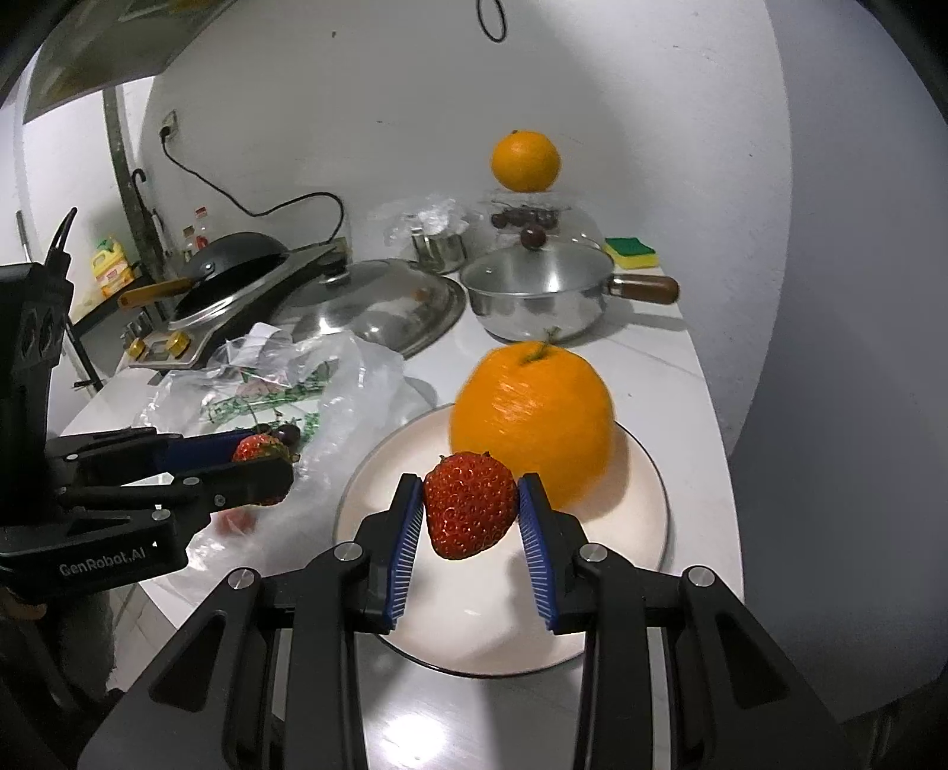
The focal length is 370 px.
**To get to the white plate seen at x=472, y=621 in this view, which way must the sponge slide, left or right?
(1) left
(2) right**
(1) left

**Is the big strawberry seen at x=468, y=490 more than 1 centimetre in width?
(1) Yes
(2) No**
(1) Yes

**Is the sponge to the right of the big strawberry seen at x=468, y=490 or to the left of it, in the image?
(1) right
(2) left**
(1) right

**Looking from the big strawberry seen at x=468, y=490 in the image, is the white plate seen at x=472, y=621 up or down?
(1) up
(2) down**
(2) down

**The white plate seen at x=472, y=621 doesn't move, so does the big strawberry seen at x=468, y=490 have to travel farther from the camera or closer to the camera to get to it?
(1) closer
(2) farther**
(2) farther

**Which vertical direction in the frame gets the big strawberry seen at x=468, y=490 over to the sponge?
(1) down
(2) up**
(2) up

